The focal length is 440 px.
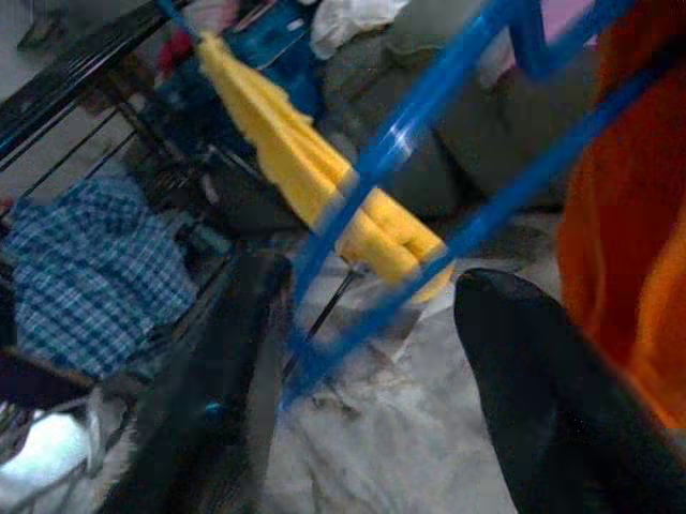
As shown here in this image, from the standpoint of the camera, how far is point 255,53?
96.6cm

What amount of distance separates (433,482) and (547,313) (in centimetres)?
79.7

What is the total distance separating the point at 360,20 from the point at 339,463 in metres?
0.92

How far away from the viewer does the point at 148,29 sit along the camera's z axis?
0.58m

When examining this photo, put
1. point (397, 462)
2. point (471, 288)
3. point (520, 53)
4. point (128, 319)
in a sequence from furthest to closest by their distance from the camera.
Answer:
point (397, 462) → point (128, 319) → point (520, 53) → point (471, 288)

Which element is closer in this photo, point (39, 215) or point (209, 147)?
point (39, 215)

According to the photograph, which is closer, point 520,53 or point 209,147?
point 520,53

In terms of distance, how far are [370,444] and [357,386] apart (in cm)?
14.5

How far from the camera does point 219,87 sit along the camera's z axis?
634 millimetres

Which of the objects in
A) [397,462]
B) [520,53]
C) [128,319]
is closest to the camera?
[520,53]

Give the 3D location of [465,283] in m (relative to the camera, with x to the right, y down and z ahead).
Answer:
(0.029, 0.006, 0.103)

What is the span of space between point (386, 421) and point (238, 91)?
682mm

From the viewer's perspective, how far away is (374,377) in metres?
0.98

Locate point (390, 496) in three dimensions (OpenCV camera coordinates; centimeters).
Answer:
(8.2, 43.9, 78.5)

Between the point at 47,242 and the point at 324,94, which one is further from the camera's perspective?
the point at 324,94

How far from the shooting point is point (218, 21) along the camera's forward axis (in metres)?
1.14

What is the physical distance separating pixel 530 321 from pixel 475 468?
2.537 feet

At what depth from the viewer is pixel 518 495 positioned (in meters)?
0.08

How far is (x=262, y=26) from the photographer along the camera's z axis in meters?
0.99

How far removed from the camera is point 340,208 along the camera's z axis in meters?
0.12

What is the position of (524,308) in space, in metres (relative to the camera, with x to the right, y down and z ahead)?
(0.032, 0.009, 0.077)

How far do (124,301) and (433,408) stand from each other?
0.61 metres

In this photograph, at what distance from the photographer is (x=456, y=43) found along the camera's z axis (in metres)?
0.12
